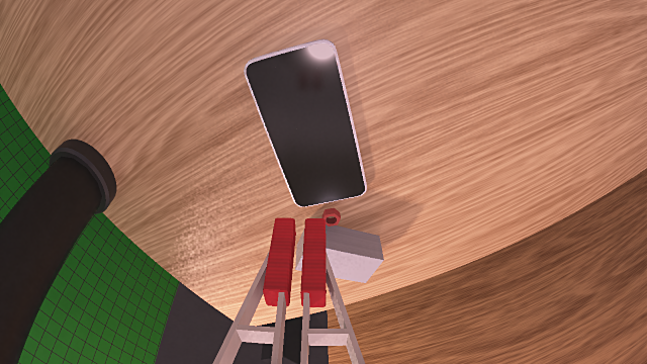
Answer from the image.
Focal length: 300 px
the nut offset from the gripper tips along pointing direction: 4.3 inches.
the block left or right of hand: Right.
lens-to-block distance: 11.1 inches.
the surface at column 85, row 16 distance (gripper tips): 9.7 inches.
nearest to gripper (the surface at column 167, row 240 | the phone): The phone.
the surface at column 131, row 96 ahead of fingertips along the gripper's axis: 4.4 inches.
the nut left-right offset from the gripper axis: Right 0.8 inches.
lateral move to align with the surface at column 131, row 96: Left 6.1 inches.
